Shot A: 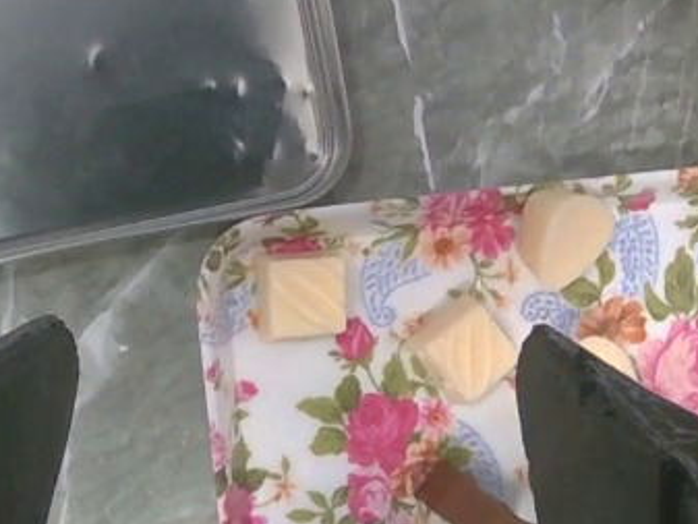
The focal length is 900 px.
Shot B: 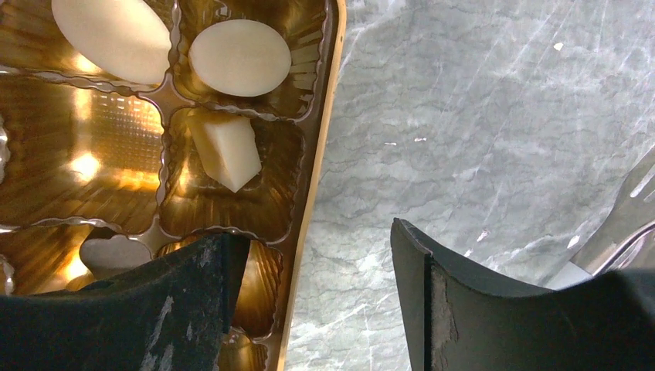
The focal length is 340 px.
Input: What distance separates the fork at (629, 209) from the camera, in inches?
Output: 8.4 inches
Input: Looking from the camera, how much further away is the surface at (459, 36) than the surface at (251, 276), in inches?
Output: 1.6 inches
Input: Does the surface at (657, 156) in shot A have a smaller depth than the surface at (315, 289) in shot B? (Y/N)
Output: N
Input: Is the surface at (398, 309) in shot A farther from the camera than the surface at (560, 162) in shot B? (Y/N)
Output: Y
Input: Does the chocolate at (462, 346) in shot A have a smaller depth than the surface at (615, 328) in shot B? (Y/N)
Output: N
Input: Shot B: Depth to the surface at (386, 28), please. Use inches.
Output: 6.3 inches
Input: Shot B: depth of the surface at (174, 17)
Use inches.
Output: 4.6 inches
